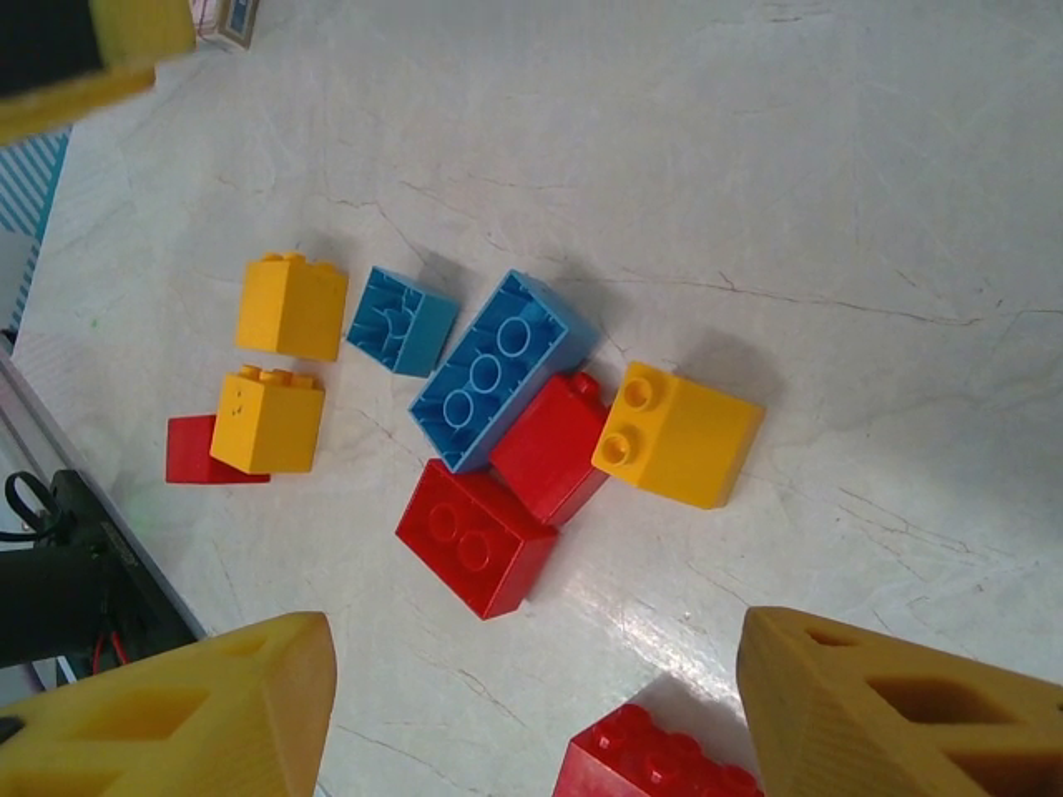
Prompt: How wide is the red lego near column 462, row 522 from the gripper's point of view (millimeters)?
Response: 37

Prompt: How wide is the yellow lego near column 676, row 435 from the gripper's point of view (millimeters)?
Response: 38

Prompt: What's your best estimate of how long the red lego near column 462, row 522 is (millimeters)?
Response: 52

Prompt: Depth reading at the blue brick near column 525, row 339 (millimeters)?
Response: 218

